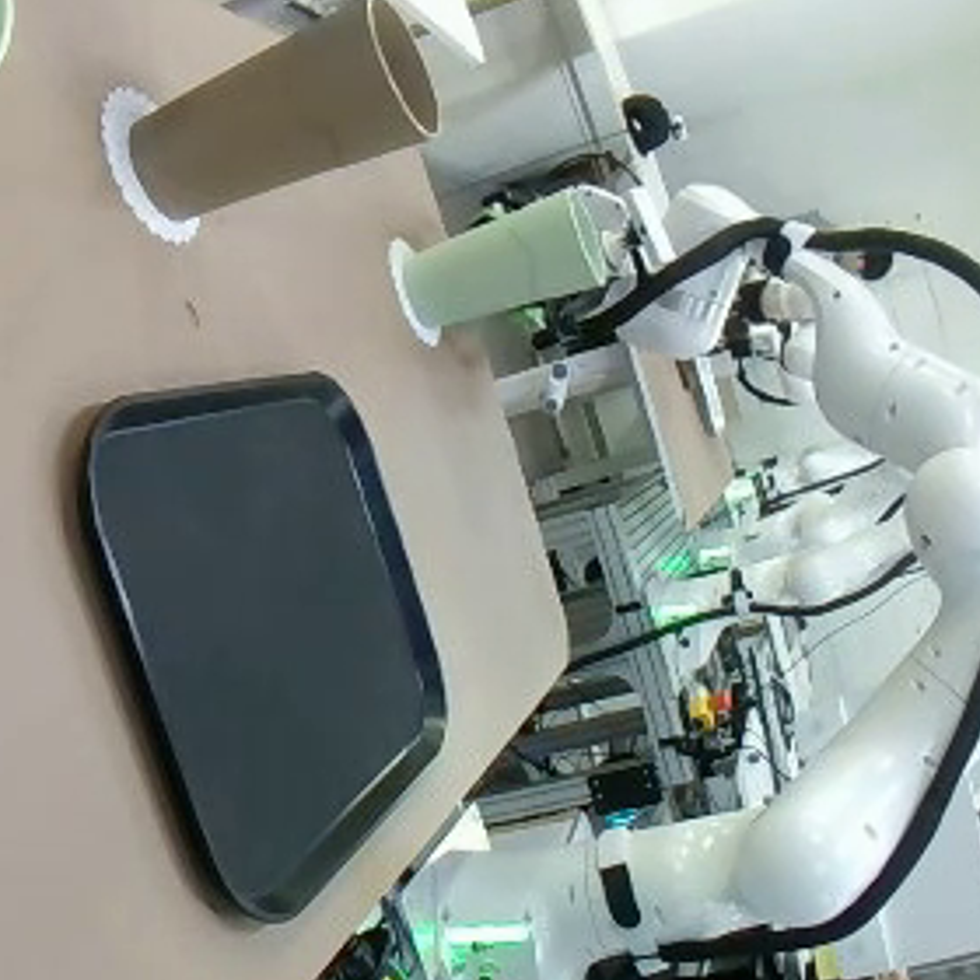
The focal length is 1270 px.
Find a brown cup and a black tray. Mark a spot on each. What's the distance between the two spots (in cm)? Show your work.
Brown cup: at (327, 99), depth: about 59.9 cm
Black tray: at (236, 502), depth: about 67.6 cm
Offset across the image: about 20.5 cm
Depth offset = 67.6 - 59.9 = 7.7 cm
Straight-line distance = sqrt(offset across the image^2 + depth offset^2) = sqrt(20.5^2 + 7.7^2) = 21.9 cm
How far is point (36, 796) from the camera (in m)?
0.48
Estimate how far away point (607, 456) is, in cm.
314.7
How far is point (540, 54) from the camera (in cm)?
374.7
